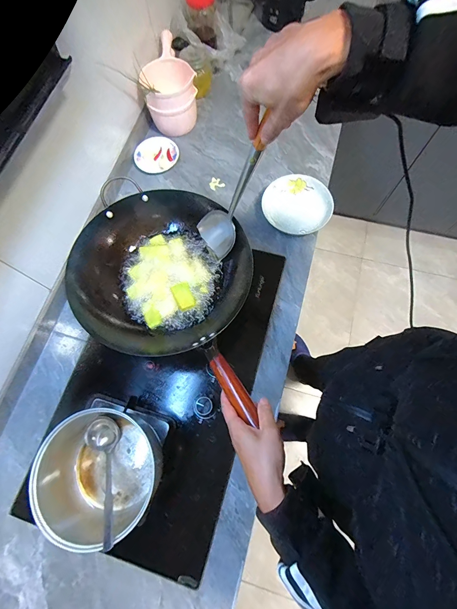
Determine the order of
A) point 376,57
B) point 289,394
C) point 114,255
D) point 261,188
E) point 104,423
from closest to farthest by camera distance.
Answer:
1. point 376,57
2. point 104,423
3. point 114,255
4. point 261,188
5. point 289,394

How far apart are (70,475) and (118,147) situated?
86.2 centimetres

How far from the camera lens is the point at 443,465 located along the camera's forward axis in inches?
7.63

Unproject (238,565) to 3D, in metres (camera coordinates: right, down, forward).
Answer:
(0.020, 0.499, 0.559)

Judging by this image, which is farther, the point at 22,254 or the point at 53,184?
the point at 53,184

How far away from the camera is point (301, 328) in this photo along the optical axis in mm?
1401

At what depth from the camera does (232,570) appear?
1.822 ft

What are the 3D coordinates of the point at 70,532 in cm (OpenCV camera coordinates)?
(-25.2, 36.4, 46.6)

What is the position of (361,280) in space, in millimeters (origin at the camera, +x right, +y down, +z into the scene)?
(660, -118, 1455)

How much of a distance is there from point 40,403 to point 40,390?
28mm

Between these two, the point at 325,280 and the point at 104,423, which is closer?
the point at 104,423

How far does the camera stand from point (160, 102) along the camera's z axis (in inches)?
30.32

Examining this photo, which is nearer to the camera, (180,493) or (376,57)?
(376,57)

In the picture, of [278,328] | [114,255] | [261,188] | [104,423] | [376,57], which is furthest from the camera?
[261,188]

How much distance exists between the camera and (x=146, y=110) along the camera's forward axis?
844 mm

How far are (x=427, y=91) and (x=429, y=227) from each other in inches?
60.04

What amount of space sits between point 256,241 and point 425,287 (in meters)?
1.082

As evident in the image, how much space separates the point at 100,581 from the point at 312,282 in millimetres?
1293

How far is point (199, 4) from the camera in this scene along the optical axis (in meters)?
0.800

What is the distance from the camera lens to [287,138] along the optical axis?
2.760 ft

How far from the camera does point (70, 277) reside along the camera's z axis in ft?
1.683

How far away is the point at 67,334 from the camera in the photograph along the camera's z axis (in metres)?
0.714

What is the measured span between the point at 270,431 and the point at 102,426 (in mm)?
348
